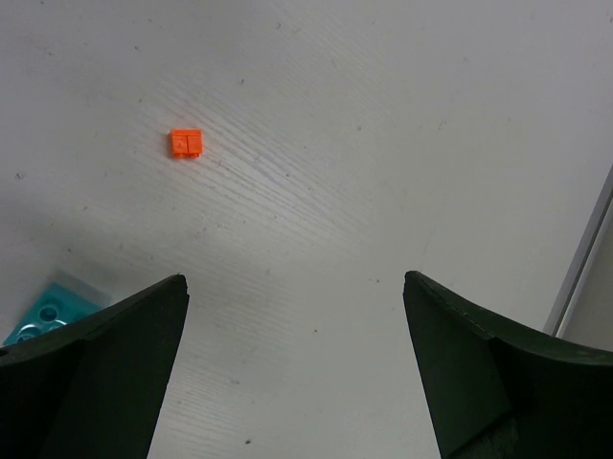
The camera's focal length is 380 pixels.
Give the depth of pixel (282, 74) relative to the camera. Report lengths in m.
0.241m
In this picture, how far from the camera is pixel (518, 172) (m)?
0.342m
How far does the camera sit from pixel (106, 241) (m)?
0.208m
Find out if pixel (226, 241) is farther than 0.2m from the camera
yes
Quick one: depth of pixel (212, 215) (m)?
0.231m
Quick one: how much further out is pixel (269, 423) than pixel (163, 21) (m)?
0.052m
